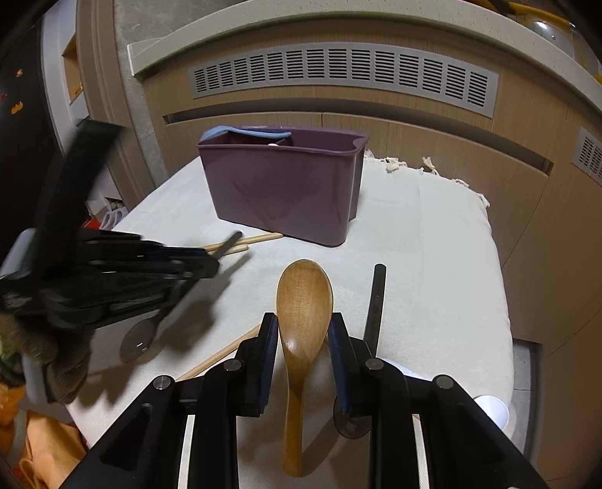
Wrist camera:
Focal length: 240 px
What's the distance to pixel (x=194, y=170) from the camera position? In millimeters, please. 434 millimeters
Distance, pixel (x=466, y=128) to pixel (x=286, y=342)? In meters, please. 0.398 meters
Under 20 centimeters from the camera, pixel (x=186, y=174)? no
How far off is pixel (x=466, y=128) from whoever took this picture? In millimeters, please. 278 millimeters
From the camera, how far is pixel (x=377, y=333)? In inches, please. 7.0 inches
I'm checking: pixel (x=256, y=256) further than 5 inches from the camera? yes
